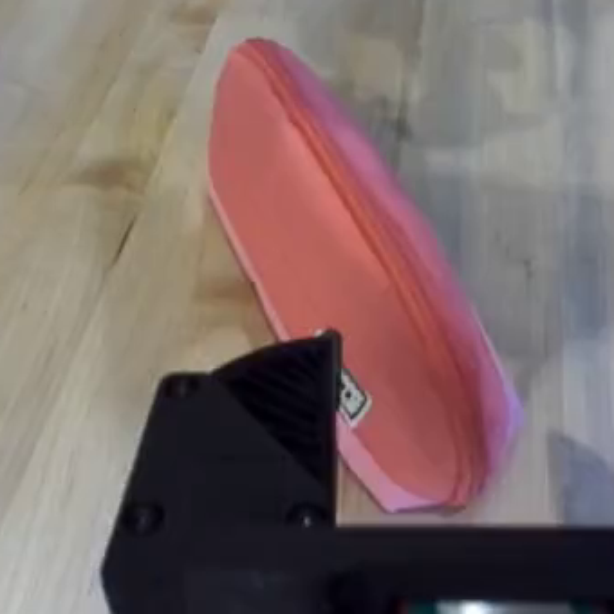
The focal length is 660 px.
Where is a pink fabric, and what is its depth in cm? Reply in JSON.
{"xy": [327, 232], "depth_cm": 24.2}
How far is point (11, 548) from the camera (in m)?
0.268
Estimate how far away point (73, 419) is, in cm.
29.6
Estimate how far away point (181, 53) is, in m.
0.424
